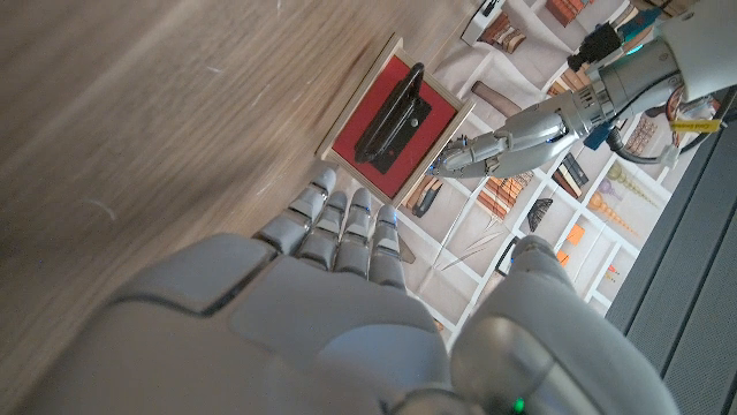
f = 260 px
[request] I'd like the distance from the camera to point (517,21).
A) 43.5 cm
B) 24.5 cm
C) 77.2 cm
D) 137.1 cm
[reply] C) 77.2 cm
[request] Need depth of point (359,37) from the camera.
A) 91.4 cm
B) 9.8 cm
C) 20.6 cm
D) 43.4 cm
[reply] C) 20.6 cm
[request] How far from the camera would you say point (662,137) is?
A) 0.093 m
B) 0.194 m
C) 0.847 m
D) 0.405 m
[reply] C) 0.847 m
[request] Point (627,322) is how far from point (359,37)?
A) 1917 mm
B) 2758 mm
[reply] A) 1917 mm
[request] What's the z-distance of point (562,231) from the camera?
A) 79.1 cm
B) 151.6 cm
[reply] A) 79.1 cm
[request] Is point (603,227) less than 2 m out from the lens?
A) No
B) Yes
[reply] B) Yes
